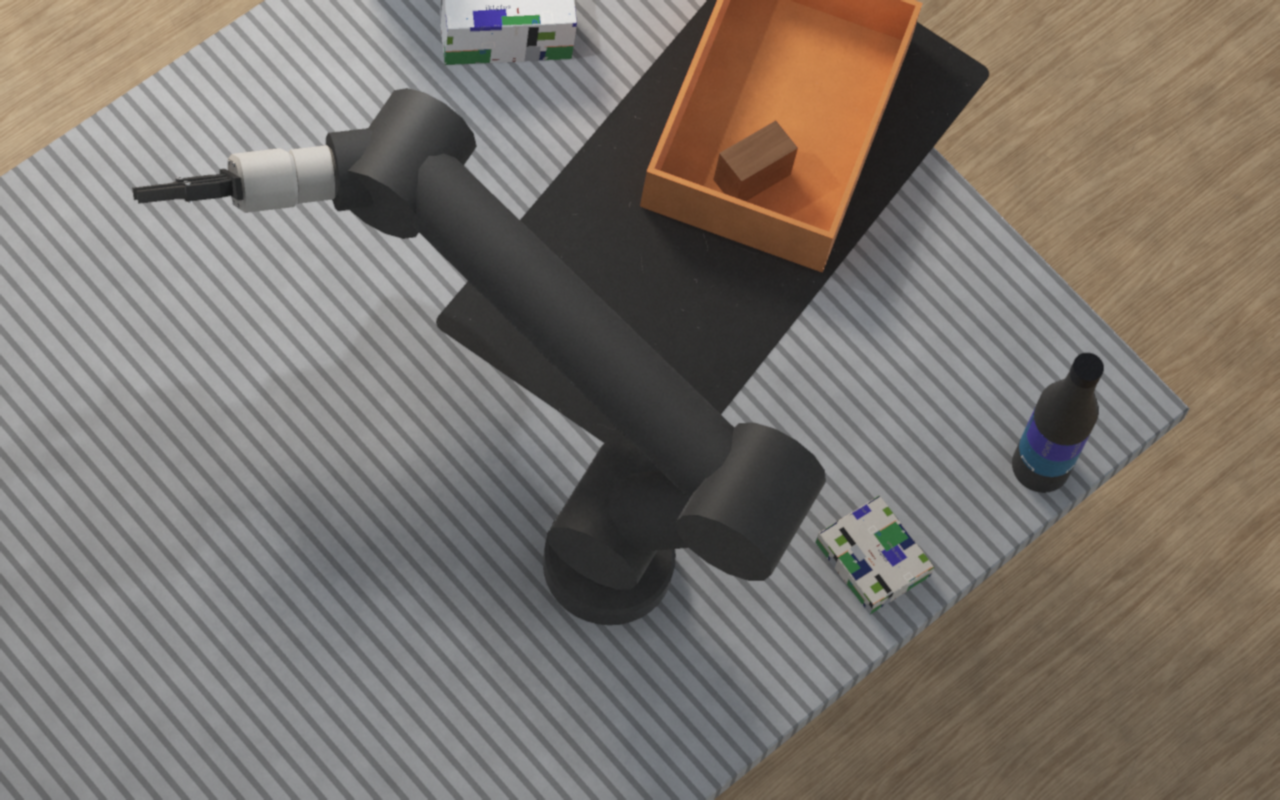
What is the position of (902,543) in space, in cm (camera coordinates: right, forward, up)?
(25.9, 348.8, -14.1)

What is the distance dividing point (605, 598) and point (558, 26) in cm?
62.3

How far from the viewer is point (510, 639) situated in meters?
3.434

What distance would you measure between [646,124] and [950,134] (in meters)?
0.907

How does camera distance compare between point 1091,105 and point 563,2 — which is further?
point 1091,105

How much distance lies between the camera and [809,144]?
369.6 centimetres

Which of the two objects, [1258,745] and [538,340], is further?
[1258,745]

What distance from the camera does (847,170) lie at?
3.687 meters

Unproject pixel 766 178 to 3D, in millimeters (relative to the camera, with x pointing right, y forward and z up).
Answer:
(130, 3643, 228)

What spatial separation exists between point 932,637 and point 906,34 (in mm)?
853

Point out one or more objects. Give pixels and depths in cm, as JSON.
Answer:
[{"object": "box", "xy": [874, 554], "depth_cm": 348.0}, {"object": "block", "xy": [755, 162], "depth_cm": 361.5}]

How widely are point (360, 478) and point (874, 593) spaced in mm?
518

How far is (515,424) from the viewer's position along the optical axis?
3.532m

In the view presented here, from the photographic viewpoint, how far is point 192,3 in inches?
176.65

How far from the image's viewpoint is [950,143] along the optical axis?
450.4cm

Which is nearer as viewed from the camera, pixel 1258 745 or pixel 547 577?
pixel 547 577

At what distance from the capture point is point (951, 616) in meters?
4.226

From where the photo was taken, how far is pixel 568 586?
3425 mm
